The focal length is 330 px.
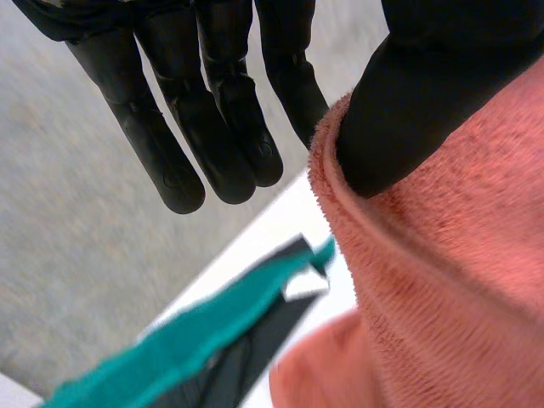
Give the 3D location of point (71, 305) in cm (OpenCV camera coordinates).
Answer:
(-35.5, 17.5, 58.5)

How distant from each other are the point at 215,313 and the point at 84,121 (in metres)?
0.417

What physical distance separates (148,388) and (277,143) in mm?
525

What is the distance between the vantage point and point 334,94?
763 millimetres

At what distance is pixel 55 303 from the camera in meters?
0.574

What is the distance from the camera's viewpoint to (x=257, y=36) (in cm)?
67.6

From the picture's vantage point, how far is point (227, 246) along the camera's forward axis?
27.20 inches

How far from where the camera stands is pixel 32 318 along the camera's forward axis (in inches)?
22.17

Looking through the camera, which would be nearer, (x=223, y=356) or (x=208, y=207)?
(x=223, y=356)

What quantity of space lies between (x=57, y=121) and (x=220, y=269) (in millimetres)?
376

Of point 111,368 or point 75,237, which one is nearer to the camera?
point 111,368

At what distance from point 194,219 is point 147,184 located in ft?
0.360

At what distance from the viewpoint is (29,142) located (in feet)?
1.767

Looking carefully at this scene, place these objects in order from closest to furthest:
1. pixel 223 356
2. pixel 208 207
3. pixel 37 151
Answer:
1. pixel 223 356
2. pixel 37 151
3. pixel 208 207

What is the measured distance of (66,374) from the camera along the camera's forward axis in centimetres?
59.2

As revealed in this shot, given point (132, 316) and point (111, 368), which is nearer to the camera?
point (111, 368)

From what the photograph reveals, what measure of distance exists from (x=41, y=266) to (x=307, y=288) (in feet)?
1.553

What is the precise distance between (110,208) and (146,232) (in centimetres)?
7.6

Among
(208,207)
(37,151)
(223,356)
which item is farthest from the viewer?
(208,207)

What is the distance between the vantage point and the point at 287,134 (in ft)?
2.381

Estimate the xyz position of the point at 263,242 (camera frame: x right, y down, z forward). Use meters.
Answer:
(-0.017, 0.063, 0.586)

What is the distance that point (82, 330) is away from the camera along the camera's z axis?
23.44 inches

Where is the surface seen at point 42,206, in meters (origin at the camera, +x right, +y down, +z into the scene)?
(-0.386, -0.001, 0.553)
